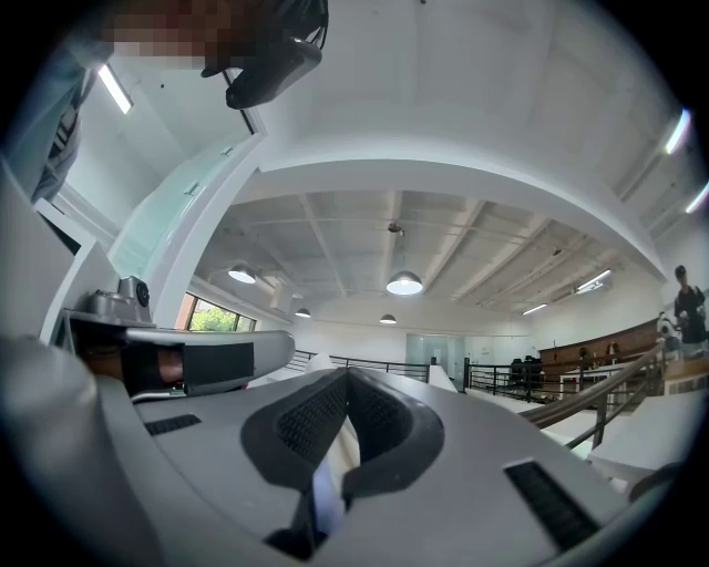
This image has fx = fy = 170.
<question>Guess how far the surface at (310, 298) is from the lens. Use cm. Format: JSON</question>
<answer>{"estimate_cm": 606.9}</answer>
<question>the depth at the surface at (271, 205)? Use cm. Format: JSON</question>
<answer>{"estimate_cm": 266.5}</answer>
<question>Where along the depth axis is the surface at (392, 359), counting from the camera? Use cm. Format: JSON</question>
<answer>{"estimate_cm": 527.3}</answer>
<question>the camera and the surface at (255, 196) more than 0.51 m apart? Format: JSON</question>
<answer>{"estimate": true}</answer>
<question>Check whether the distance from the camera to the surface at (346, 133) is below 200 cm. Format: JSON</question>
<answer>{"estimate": true}</answer>
